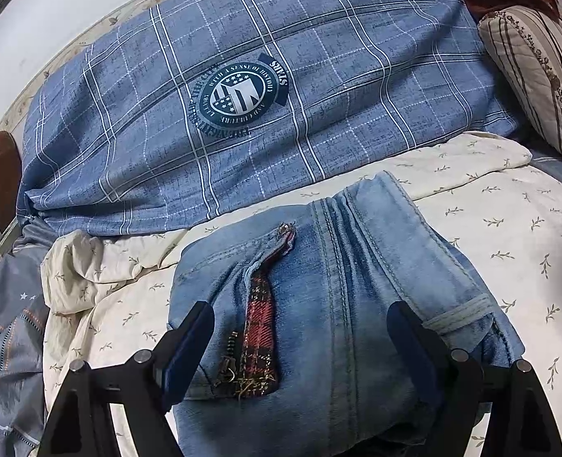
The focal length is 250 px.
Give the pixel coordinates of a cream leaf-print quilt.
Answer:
[526,250]

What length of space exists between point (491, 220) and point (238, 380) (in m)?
0.272

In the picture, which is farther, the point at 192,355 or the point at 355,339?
the point at 355,339

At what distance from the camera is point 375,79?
31.2 cm

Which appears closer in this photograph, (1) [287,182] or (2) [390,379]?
(2) [390,379]

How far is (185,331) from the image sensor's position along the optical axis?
8.7 cm

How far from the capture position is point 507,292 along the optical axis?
5.46 inches

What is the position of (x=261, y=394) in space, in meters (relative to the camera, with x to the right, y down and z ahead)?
(-0.010, 0.075, 0.096)

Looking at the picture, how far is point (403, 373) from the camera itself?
0.288 feet

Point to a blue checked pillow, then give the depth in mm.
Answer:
(300, 78), 338 mm

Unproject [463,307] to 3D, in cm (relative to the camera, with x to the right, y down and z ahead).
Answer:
(8.9, 3.8, 9.5)

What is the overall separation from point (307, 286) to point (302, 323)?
0.024 m

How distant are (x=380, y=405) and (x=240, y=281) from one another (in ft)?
0.352

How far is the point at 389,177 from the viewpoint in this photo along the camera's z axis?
17.7 cm

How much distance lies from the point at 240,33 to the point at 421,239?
40.2cm

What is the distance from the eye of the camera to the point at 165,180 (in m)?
0.355

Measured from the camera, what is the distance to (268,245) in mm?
172

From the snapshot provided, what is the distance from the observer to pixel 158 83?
0.330 meters

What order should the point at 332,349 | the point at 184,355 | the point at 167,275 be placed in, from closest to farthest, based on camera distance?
the point at 184,355, the point at 332,349, the point at 167,275
